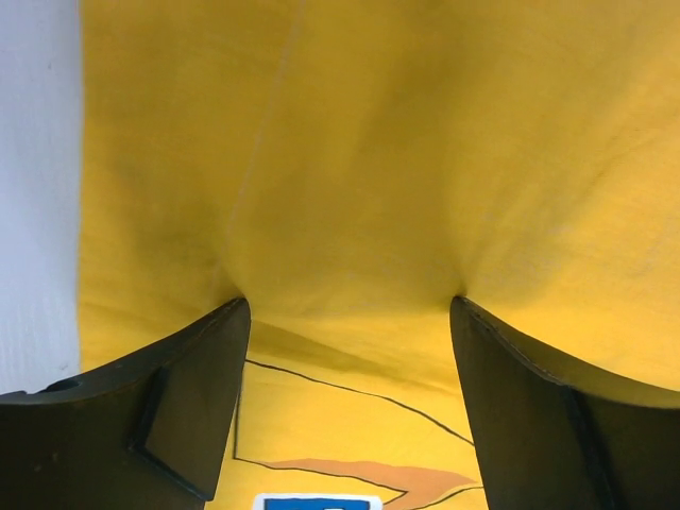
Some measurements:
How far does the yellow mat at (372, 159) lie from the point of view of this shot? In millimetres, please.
About 113 mm.
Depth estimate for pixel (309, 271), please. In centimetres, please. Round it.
About 14 cm.
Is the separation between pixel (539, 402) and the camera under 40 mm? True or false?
False.
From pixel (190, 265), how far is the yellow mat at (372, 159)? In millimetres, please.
Just about 68 mm.
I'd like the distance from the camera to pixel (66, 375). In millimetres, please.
Looks like 172 mm.
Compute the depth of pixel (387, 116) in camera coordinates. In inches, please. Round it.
The camera is 4 in from pixel (387, 116).
